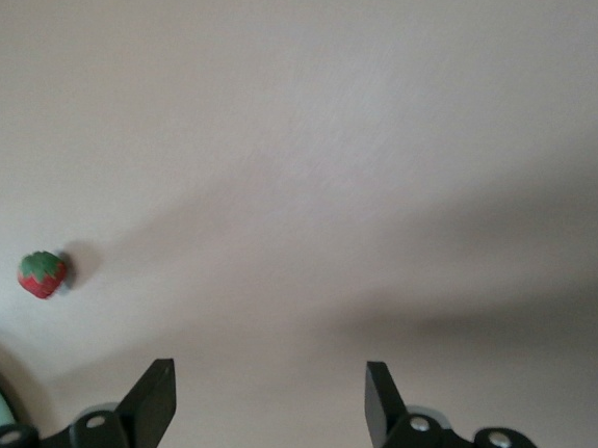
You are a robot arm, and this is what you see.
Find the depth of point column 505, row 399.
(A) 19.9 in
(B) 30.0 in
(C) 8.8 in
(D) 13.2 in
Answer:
C
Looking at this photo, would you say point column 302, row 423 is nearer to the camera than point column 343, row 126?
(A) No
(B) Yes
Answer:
A
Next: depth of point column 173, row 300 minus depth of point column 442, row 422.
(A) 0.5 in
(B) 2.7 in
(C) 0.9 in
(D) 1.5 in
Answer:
B
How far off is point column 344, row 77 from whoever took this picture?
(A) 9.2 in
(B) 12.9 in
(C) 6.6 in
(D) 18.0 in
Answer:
A
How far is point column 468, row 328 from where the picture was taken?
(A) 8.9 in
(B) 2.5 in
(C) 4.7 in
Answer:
A
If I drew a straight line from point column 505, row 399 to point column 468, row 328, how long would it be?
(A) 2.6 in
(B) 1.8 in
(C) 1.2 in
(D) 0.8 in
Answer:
B
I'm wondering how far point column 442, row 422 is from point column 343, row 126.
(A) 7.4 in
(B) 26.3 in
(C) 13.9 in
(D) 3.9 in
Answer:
A
